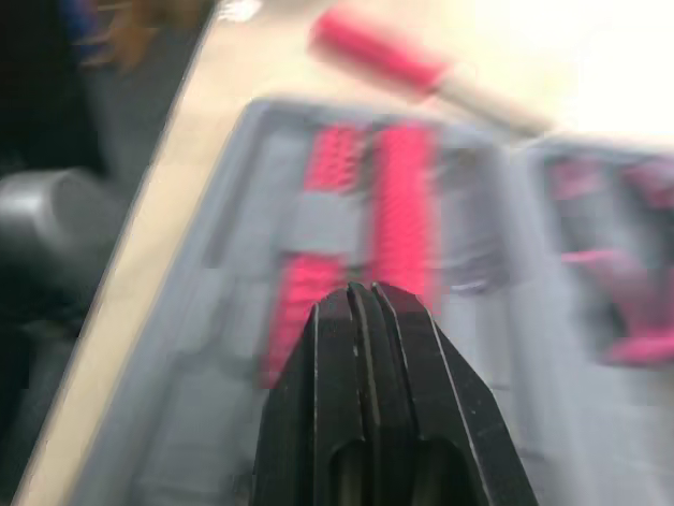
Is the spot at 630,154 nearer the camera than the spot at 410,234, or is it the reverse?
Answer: The spot at 410,234.
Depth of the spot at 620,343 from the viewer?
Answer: 0.130 m.
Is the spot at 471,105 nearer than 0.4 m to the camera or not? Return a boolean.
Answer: True
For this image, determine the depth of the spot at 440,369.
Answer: 0.065 m.
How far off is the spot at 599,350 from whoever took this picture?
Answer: 0.128 m.
